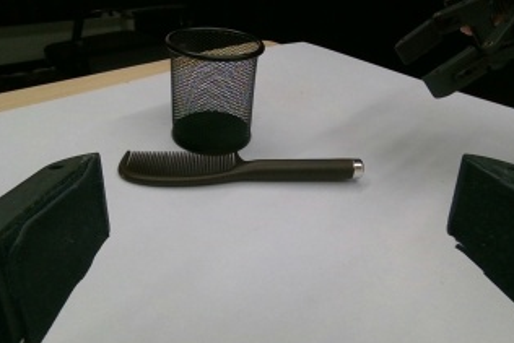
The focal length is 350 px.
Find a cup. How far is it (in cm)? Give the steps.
Position in the image: (215, 121)
Endpoints: (215, 28), (215, 153)
Span in the image = 153 − 28 = 125 px
True span ≈ 12.8 cm
Distance = focal length × true span / span in the image = 350 × 12.8 / 125 = 35.8 cm
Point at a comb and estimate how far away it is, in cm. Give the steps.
Position in the image: (148, 168)
Endpoints: (119, 169), (363, 169)
Span in the image = 363 − 119 = 244 px
True span ≈ 21.7 cm
Distance = focal length × true span / span in the image = 350 × 21.7 / 244 = 31.1 cm
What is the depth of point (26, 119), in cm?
36.9
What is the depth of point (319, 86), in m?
0.523
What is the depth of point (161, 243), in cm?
25.0
